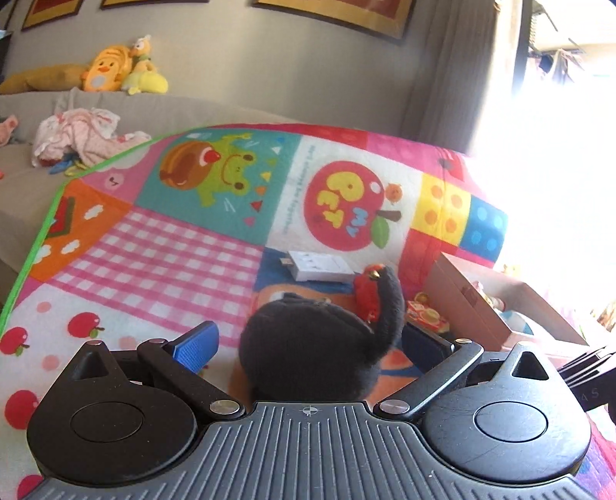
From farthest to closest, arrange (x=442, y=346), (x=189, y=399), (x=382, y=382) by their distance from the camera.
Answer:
(x=382, y=382), (x=442, y=346), (x=189, y=399)

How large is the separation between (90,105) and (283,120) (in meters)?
0.845

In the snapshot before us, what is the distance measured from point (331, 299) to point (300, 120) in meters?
1.023

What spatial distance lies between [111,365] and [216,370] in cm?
12.2

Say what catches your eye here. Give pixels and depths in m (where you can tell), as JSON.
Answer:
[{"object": "black plush toy", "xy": [312, 346]}, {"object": "play mat", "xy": [161, 250], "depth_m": 0.301}, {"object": "white adapter", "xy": [321, 265], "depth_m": 0.346}]

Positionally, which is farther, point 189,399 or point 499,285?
point 499,285

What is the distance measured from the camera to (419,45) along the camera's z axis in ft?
3.187

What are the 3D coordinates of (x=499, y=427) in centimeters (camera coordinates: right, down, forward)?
(4.3, 3.9, 4.5)

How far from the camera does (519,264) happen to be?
452 millimetres

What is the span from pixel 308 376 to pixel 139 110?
3.754ft

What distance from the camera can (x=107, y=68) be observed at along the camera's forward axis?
2.797 feet

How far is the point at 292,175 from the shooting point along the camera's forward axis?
1.292 feet

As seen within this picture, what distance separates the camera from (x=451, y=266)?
1.116ft

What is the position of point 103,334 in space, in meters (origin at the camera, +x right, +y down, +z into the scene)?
(-0.150, 0.059, 0.165)

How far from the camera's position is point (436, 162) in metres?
0.440

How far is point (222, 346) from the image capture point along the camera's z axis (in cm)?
20.4

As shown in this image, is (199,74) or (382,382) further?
(199,74)

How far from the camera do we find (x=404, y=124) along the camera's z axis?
108.2 centimetres
